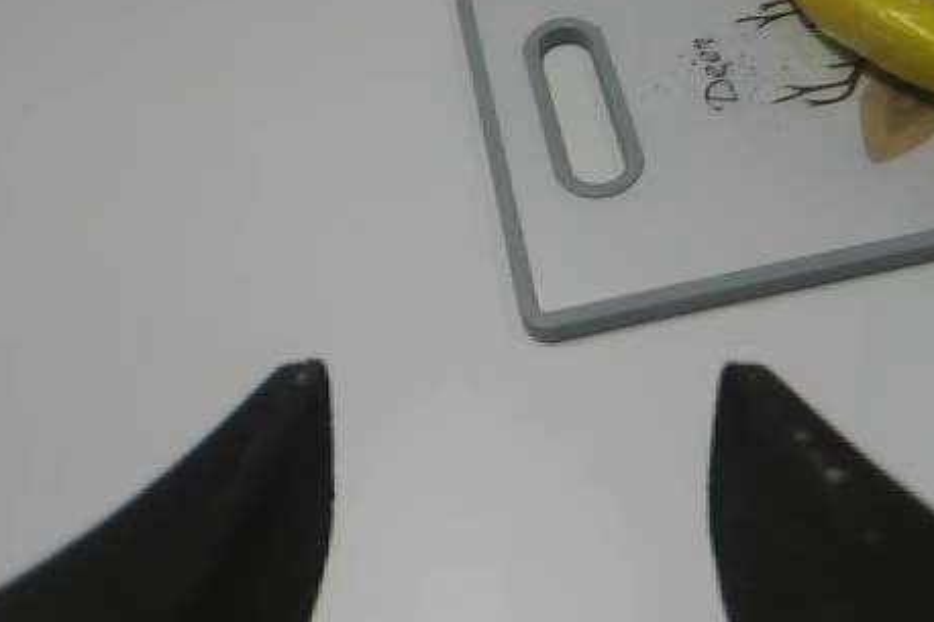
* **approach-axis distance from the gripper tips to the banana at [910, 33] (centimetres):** 32.6
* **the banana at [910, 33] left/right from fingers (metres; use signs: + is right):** +0.171
